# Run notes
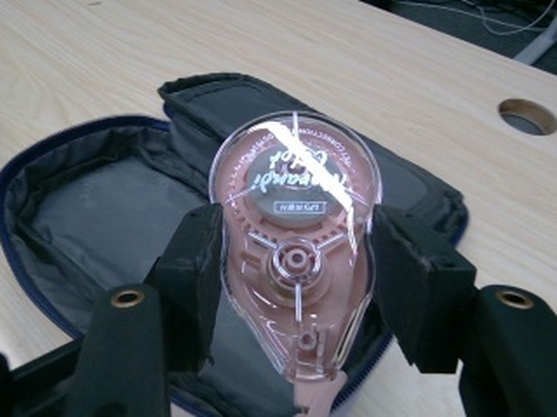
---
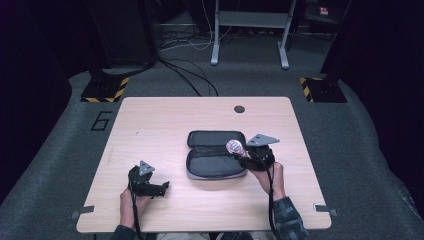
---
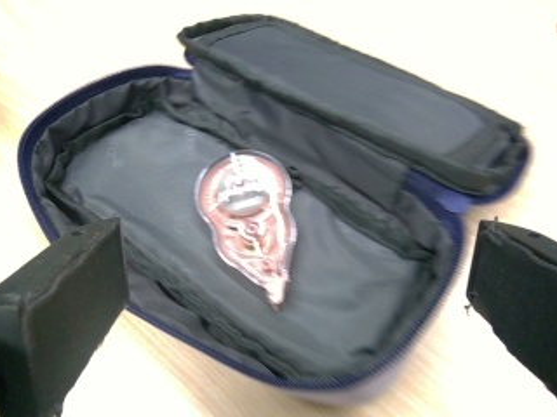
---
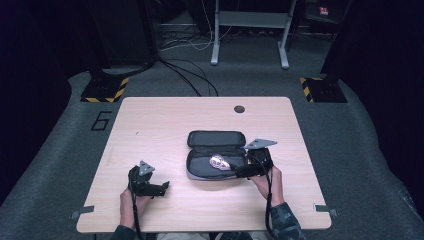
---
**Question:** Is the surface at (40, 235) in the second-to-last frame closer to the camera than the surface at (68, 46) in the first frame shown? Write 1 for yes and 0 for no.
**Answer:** 1

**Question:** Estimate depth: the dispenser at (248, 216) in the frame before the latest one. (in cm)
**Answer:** 20.8 cm.

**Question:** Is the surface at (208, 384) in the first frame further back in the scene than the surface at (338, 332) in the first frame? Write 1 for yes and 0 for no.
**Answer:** 1

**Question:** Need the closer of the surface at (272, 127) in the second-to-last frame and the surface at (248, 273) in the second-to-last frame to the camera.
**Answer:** The surface at (248, 273) in the second-to-last frame.

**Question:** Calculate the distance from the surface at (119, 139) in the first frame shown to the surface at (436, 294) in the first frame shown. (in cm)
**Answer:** 23.9 cm.

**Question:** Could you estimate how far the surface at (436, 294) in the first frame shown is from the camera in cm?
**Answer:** 6.9 cm.

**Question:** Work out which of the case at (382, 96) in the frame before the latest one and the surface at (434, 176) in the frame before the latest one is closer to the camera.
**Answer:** The surface at (434, 176) in the frame before the latest one.

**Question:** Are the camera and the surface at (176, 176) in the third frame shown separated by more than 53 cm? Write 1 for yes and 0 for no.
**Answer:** 0

